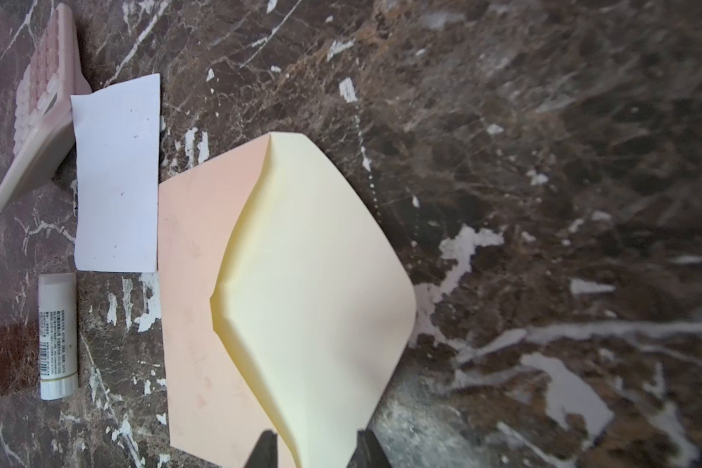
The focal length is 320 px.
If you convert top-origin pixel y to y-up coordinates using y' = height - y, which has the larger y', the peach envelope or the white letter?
the white letter

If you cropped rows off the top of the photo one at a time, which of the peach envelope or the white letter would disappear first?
the white letter

